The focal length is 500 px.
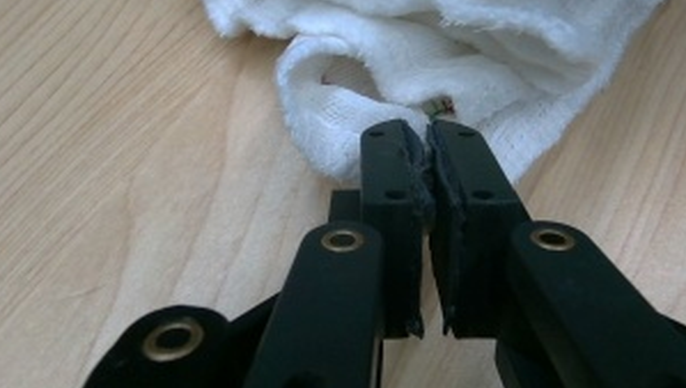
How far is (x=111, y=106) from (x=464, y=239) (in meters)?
0.12

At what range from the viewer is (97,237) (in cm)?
13.1

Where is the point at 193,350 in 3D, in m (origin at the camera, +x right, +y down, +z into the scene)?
(-0.017, 0.018, 0.059)

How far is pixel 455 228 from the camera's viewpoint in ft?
0.24

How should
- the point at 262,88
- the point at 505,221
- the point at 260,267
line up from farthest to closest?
the point at 262,88
the point at 260,267
the point at 505,221

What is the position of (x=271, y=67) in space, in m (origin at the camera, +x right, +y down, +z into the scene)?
(-0.020, -0.037, 0.147)

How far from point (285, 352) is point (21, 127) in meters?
0.13

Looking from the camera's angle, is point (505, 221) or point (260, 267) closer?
point (505, 221)

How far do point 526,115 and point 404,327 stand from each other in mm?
59

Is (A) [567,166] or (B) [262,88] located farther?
(B) [262,88]

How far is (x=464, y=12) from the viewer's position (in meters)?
0.10

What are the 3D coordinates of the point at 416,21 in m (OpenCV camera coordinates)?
(0.016, -0.038, 0.108)

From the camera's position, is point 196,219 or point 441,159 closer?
point 441,159

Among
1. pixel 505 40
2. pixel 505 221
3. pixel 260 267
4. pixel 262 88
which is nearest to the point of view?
pixel 505 221

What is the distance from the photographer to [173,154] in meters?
0.14

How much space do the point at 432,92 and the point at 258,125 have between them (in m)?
0.05

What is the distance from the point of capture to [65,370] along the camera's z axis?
11.8 cm

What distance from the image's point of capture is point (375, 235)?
0.07 meters

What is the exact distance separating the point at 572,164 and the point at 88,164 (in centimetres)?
12.8

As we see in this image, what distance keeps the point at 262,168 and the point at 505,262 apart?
7.8 cm

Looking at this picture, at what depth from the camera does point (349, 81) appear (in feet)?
0.37

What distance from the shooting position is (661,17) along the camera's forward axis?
137mm

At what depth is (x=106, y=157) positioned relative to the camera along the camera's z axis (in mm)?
140
